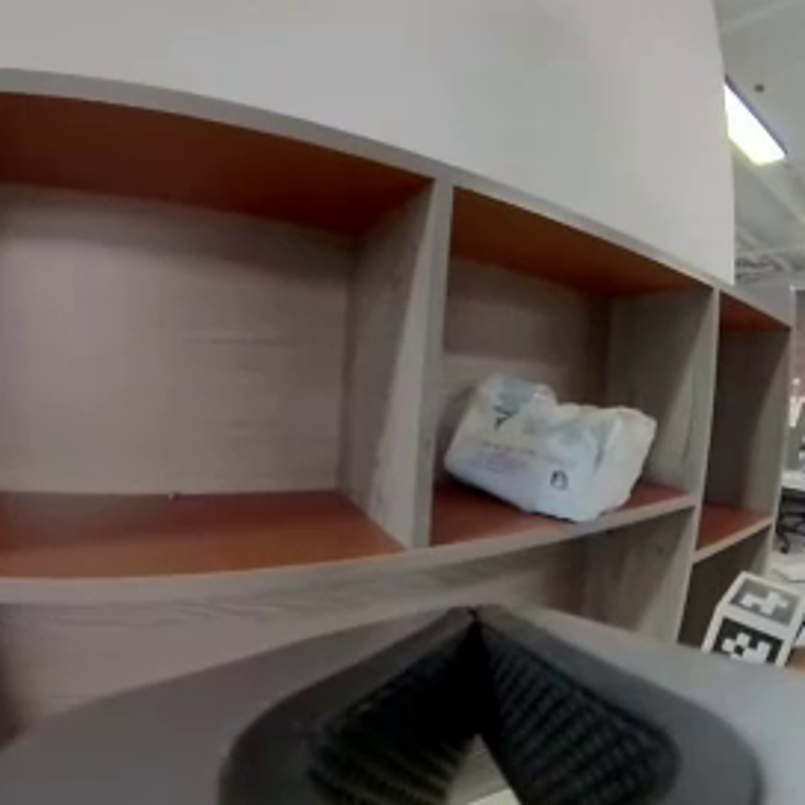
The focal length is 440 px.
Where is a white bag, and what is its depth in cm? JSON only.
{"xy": [554, 457], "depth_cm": 31.2}
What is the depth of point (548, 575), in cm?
48.4
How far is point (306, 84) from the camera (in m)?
0.290
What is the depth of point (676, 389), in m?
0.428
